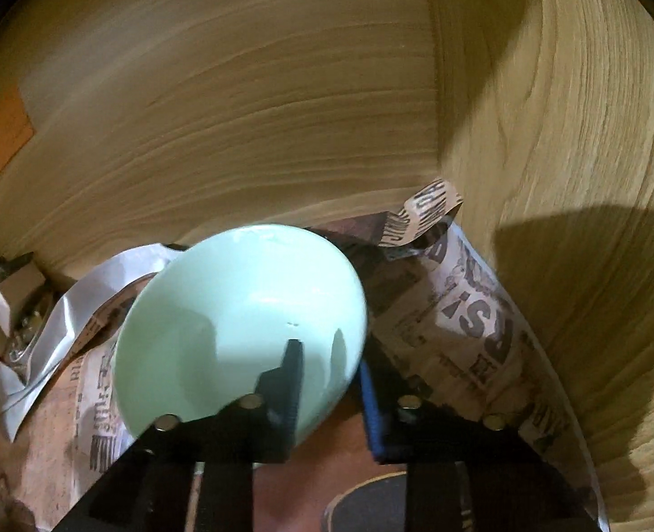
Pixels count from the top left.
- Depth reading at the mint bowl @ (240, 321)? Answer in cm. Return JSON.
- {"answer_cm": 17.3}
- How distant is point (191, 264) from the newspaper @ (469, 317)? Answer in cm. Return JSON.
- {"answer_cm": 18.1}
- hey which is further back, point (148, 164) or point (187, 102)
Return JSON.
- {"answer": "point (148, 164)"}
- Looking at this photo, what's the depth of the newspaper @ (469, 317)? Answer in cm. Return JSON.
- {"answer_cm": 15.2}
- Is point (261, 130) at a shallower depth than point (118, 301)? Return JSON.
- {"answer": true}
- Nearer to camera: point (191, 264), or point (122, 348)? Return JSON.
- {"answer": "point (122, 348)"}
